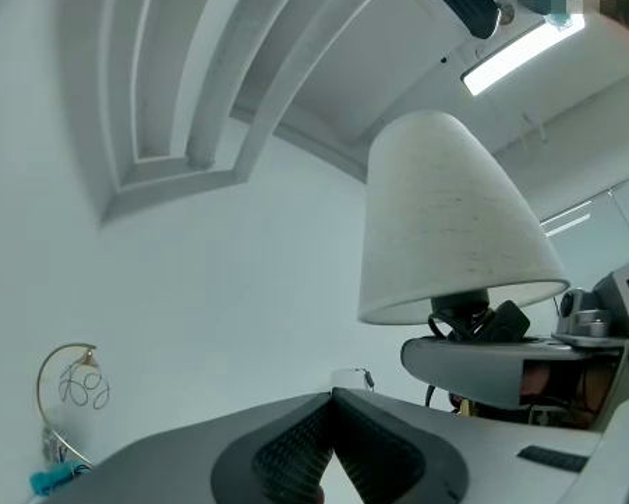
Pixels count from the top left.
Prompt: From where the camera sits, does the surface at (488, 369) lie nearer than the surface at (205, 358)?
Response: yes

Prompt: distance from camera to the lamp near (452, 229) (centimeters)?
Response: 10

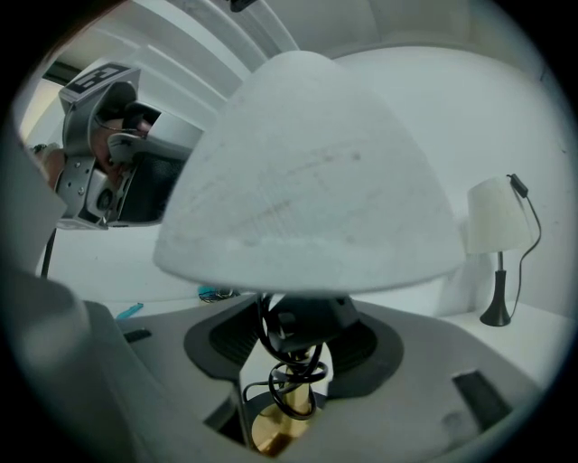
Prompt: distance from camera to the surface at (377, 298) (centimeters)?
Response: 38

